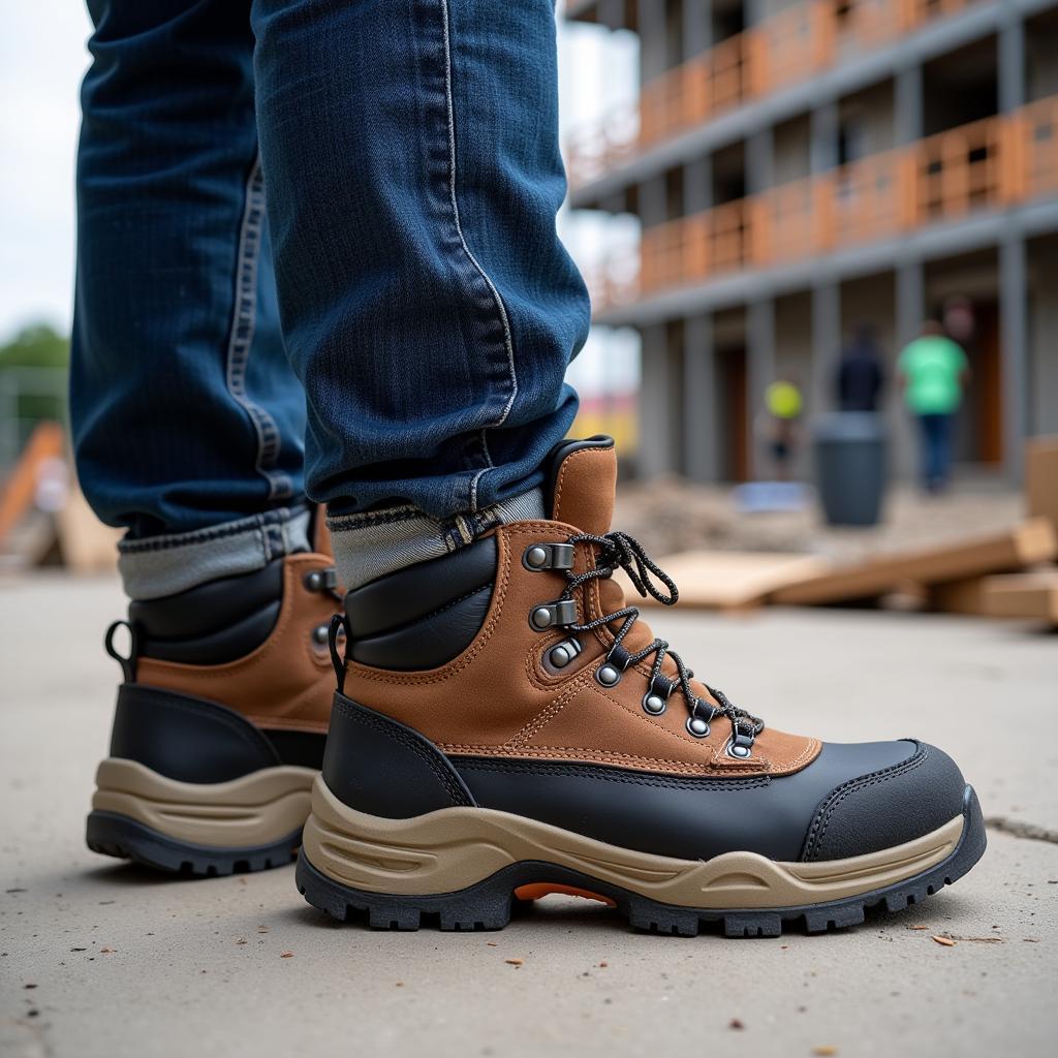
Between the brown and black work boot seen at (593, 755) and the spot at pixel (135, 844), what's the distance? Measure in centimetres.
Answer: 24.7
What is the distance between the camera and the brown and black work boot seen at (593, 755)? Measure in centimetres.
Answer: 78.5
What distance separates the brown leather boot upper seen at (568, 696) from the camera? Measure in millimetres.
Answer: 789
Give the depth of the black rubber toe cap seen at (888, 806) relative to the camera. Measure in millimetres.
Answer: 777
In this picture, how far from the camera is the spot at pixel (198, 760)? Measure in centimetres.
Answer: 89.3
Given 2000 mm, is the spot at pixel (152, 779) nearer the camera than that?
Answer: Yes
